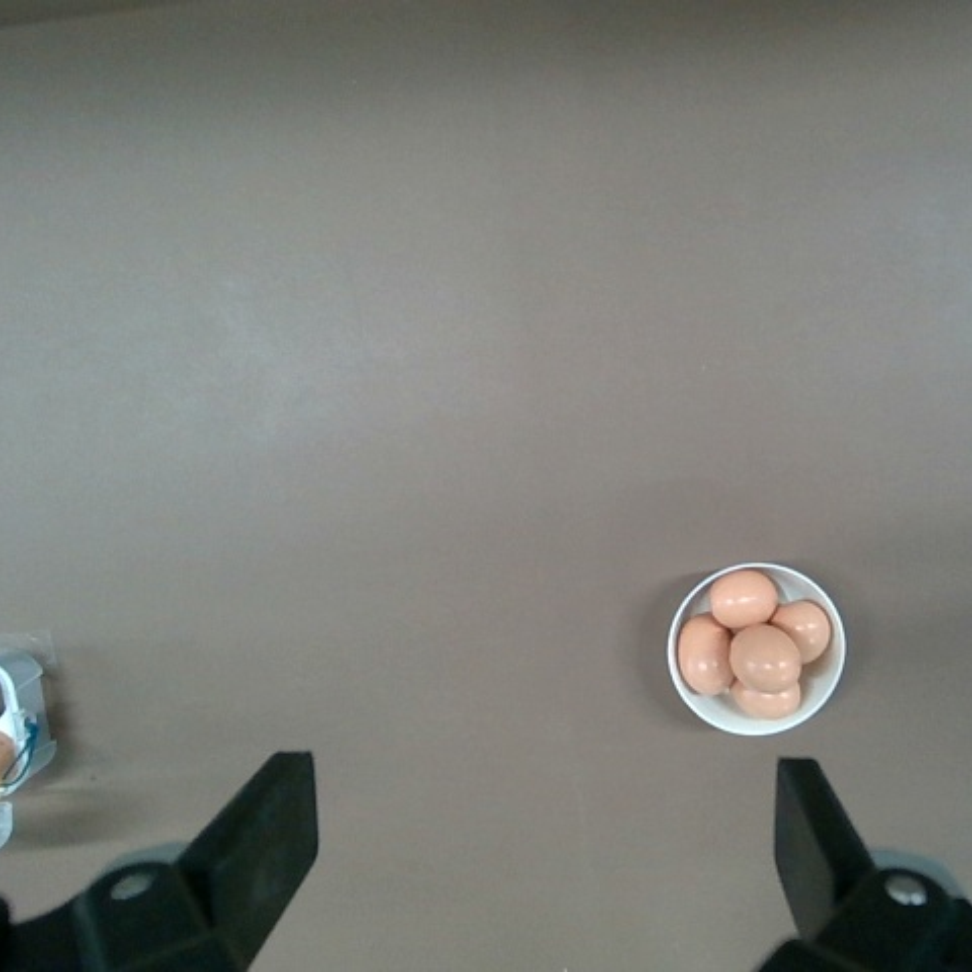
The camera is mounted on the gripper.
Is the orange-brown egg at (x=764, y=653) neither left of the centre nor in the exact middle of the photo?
yes
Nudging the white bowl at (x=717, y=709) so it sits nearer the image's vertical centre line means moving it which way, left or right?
left
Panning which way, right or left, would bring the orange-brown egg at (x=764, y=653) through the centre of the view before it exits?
right
